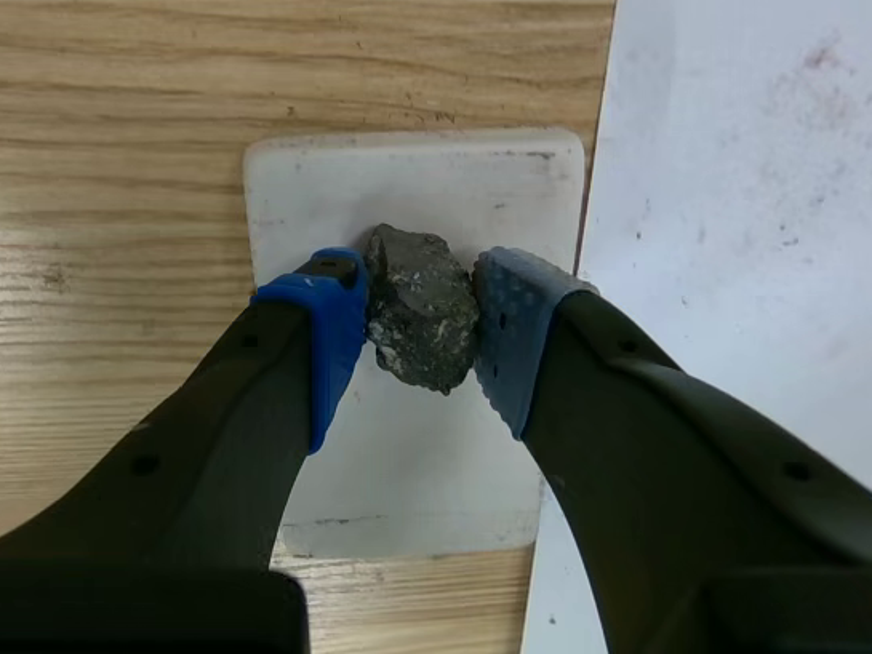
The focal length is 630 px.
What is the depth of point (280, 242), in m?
0.118
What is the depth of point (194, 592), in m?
0.049
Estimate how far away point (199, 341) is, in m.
0.138
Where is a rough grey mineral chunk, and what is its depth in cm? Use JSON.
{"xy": [420, 304], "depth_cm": 12.8}
